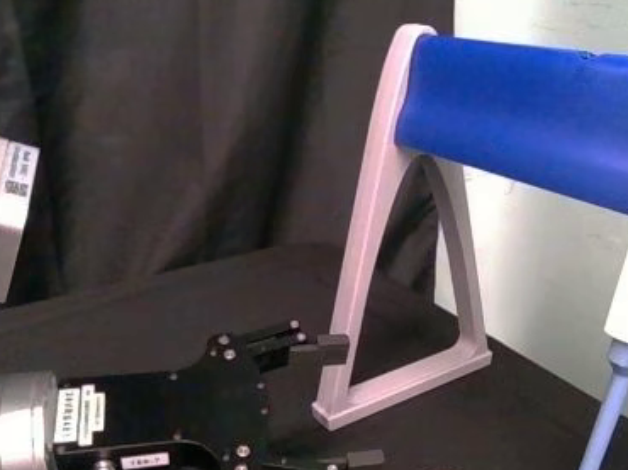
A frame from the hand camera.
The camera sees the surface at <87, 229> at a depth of 78.7 cm.
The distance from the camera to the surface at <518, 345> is 100.4 cm.
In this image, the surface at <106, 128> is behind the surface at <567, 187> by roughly 42.4 cm.
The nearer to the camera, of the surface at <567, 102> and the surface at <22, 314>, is the surface at <567, 102>.
